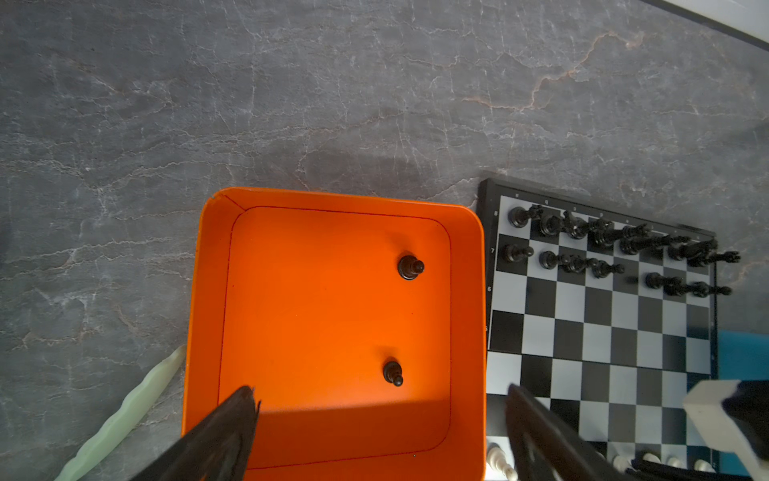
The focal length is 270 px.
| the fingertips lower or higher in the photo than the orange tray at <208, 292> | lower |
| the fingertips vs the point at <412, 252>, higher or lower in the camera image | lower |
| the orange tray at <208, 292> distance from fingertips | 135 mm |
